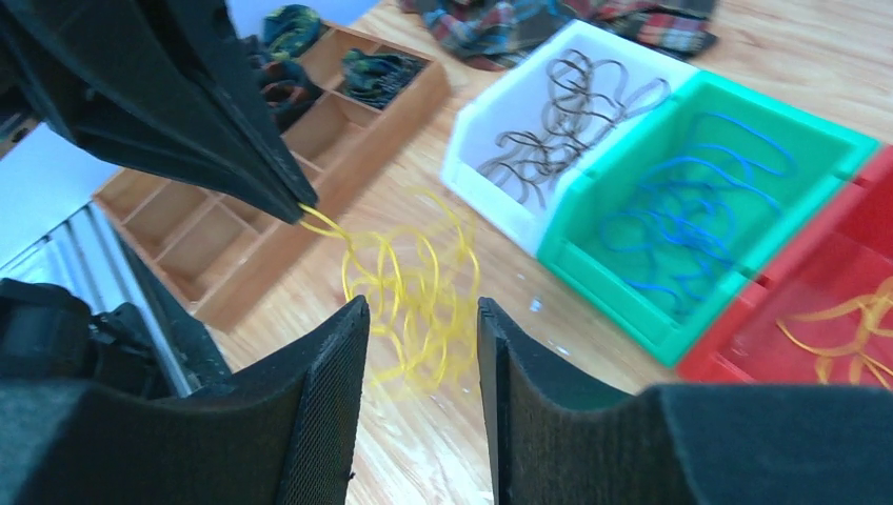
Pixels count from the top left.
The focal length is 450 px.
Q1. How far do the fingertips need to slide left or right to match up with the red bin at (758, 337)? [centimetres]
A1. Right: 22.0cm.

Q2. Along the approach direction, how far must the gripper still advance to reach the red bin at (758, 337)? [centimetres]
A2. 7.1cm.

